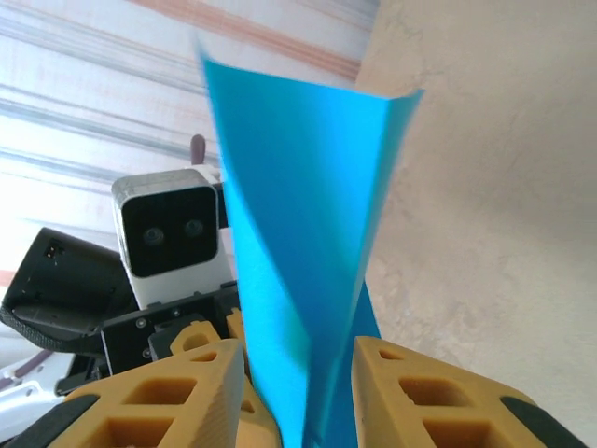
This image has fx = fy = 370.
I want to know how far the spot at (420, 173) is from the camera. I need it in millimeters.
399 mm.
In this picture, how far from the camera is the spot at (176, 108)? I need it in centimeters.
60.8 cm.
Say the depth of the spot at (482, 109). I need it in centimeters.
32.9 cm.
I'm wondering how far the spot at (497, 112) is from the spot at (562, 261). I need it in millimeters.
141 mm.
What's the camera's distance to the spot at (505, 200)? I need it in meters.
0.286 m.
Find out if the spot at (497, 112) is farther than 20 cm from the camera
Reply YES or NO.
YES.
